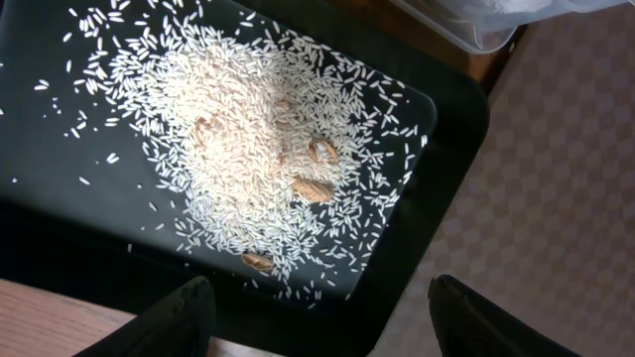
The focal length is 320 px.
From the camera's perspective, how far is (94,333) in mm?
218

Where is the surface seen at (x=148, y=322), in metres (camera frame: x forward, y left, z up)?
(0.067, 0.036, -0.030)

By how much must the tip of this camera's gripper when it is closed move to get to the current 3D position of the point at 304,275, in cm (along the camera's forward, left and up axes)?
(12.6, 1.0, -3.3)

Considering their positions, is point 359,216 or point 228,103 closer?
point 228,103

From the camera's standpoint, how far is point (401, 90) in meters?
0.201

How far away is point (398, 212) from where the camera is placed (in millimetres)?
218

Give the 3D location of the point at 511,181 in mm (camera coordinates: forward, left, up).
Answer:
(223, -133, -2)

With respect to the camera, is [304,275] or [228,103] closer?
[228,103]

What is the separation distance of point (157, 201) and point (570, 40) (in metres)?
0.280

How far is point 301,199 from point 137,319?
142 millimetres

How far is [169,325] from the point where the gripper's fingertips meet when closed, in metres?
0.041

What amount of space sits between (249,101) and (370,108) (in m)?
0.073

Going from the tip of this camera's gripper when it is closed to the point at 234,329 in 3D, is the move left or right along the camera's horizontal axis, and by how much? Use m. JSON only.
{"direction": "left", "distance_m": 0.050}

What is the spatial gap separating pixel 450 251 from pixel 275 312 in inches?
5.14

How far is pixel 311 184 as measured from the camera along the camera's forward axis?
0.670 feet

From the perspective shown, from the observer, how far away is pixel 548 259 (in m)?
0.242

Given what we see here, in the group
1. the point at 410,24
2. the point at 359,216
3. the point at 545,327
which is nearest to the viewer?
the point at 410,24

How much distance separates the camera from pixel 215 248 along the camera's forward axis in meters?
0.208

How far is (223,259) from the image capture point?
211 mm

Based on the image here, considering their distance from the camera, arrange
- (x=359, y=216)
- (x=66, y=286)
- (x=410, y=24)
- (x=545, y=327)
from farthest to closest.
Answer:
(x=545, y=327) > (x=359, y=216) > (x=410, y=24) > (x=66, y=286)

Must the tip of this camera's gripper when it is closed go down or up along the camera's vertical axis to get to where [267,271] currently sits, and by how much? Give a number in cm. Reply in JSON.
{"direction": "down", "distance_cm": 2.9}

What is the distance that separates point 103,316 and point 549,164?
0.324 meters

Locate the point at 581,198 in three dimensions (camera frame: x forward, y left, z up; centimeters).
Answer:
(23.3, -19.1, -1.5)

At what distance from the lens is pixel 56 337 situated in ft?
0.707

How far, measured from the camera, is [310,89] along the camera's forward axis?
19.2 cm

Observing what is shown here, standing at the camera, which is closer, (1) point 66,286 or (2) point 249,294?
(1) point 66,286

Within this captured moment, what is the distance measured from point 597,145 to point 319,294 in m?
0.222
